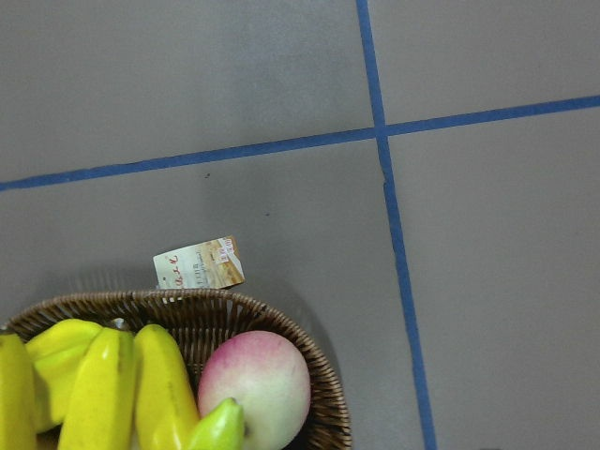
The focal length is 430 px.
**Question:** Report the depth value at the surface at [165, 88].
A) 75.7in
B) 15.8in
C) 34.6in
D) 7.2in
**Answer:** B) 15.8in

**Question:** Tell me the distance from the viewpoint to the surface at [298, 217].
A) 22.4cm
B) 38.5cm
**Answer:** B) 38.5cm

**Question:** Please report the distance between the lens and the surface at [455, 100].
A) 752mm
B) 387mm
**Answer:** B) 387mm

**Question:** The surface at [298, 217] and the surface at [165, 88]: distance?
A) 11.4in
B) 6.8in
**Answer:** B) 6.8in

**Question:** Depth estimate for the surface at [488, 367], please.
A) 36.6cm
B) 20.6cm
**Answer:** A) 36.6cm

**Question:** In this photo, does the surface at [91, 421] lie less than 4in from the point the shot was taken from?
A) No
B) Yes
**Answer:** A) No

